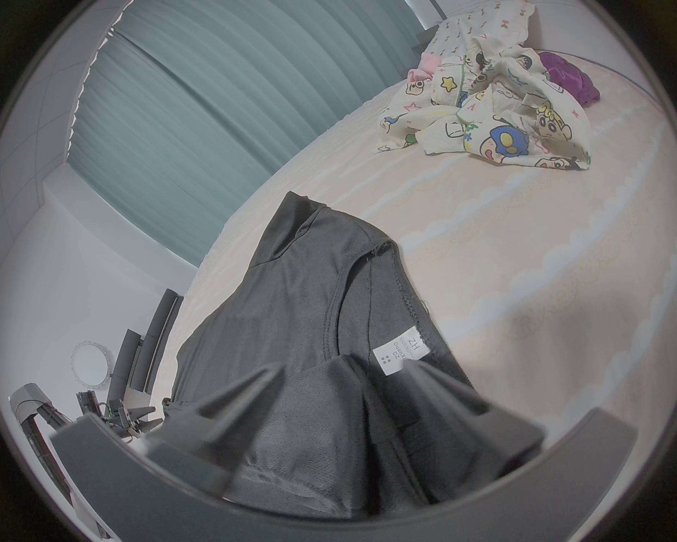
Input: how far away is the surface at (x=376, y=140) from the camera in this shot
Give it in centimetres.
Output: It's roughly 32.4 cm from the lens.
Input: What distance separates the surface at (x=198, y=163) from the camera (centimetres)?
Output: I'd say 121.6 cm.
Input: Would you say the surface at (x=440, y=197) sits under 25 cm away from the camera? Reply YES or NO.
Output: YES
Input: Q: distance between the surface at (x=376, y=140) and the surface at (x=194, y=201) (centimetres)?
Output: Approximately 198.0 cm.
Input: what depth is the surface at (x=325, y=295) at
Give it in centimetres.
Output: 16.7 cm, roughly.
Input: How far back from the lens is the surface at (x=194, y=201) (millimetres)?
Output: 1492 mm.
